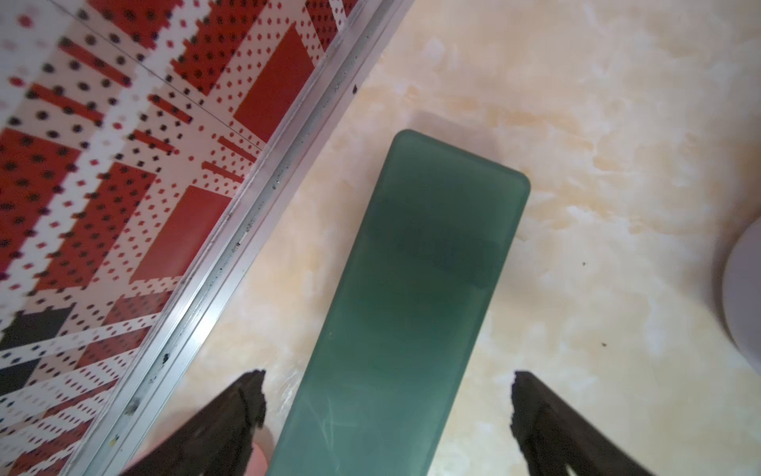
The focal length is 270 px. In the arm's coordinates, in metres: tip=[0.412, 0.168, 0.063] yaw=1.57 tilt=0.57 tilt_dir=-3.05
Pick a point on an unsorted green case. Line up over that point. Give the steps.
Unsorted green case: pixel (376, 394)
Going straight down, the gripper lands at: (388, 359)
Offset right in the image ≈ -0.005 m
Offset up in the image ≈ -0.014 m
Image right, in the arm's axes = (cos(yaw), sin(yaw)) = (cos(1.57), sin(1.57)) = (0.001, 1.000)
Image up, in the arm's axes = (-sin(yaw), cos(yaw)) = (-1.000, 0.001)
Move = offset right × image right + offset up × image up = -0.005 × (0.001, 1.000) + (-0.014) × (-1.000, 0.001) = (0.014, -0.005) m
Target = tip + move = (0.412, 0.168) + (0.014, -0.005) = (0.426, 0.163) m
Length of the move = √(0.014² + (-0.005)²) = 0.015 m
Lined up before the move (within 0.02 m)? 0.015 < 0.02, so yes
